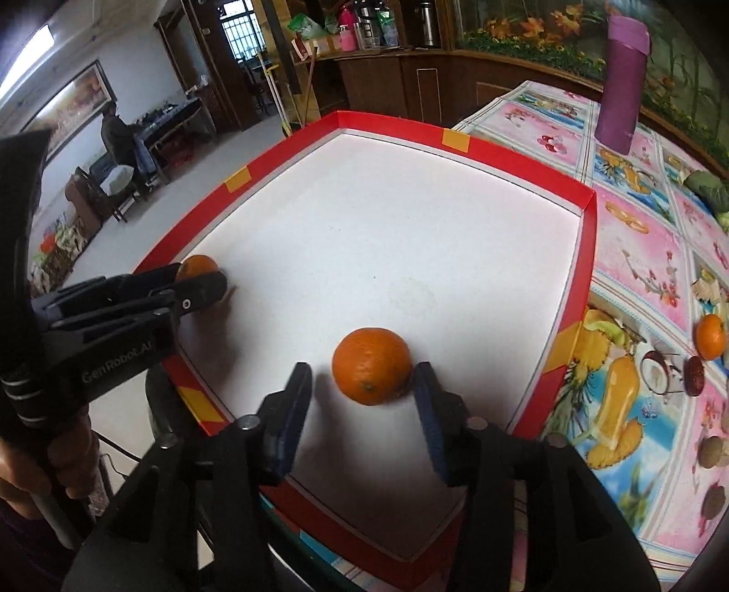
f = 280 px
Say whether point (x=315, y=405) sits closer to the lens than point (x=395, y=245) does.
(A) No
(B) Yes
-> B
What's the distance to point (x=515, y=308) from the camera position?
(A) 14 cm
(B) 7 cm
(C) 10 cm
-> A
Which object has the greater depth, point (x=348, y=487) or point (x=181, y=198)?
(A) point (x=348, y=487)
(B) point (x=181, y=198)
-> B
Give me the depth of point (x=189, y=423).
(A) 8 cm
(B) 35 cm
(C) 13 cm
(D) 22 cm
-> C
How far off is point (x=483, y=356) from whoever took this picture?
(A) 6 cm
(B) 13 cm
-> B
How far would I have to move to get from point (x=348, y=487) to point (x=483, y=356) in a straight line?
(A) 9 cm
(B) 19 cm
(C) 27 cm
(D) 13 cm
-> A
